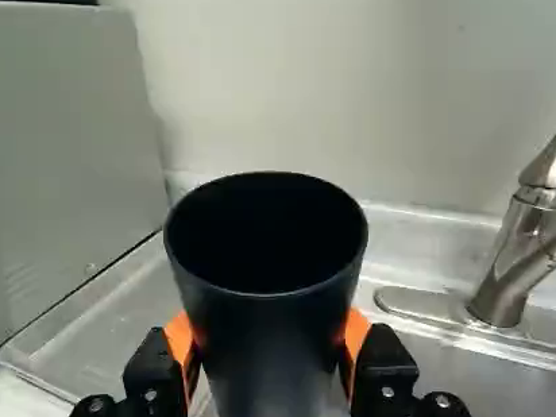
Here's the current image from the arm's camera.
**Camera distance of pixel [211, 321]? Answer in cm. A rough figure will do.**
10

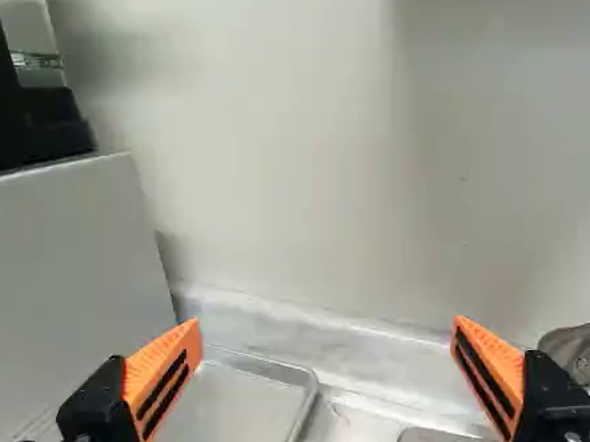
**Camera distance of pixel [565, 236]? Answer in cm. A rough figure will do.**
31

